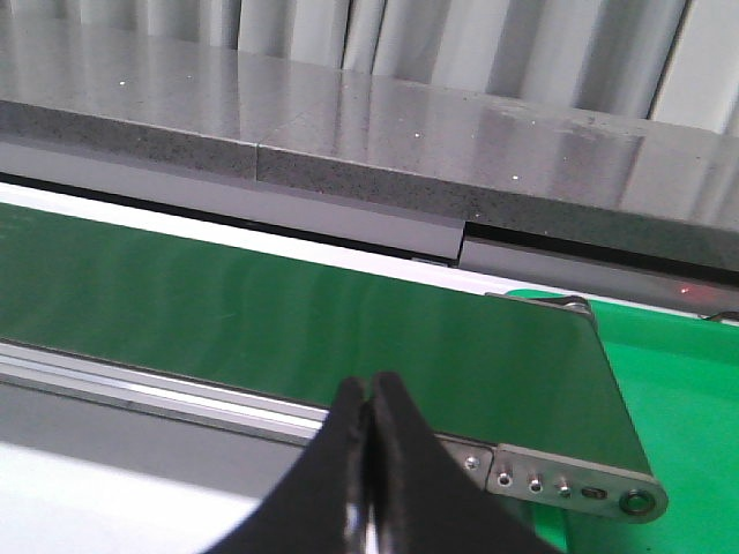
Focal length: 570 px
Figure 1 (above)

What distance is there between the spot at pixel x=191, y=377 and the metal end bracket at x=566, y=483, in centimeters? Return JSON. {"estimate_cm": 18.5}
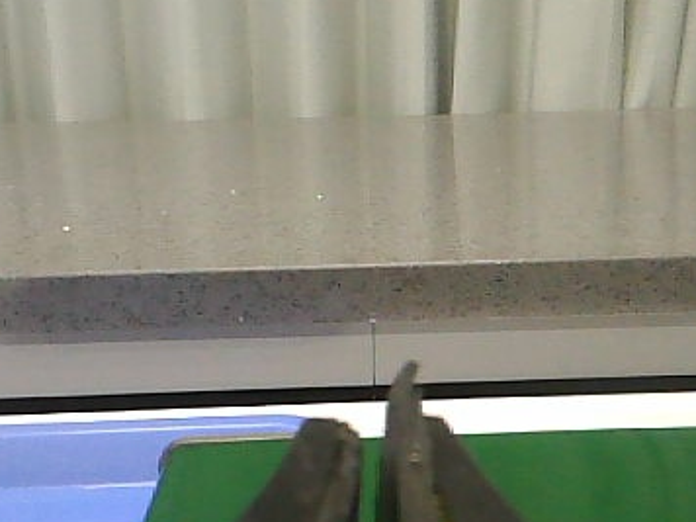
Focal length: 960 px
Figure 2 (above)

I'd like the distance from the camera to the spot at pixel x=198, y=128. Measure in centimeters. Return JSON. {"estimate_cm": 113.7}
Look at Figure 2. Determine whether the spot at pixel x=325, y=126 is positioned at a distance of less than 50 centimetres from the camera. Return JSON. {"estimate": false}
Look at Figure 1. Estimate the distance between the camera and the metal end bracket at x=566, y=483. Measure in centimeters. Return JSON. {"estimate_cm": 26.5}
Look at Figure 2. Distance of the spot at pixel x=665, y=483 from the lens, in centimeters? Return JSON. {"estimate_cm": 40.2}
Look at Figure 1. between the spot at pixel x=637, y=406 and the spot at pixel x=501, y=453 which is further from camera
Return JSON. {"estimate": "spot at pixel x=637, y=406"}
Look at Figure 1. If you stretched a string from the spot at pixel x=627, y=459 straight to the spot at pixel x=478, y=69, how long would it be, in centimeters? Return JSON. {"estimate_cm": 90.7}
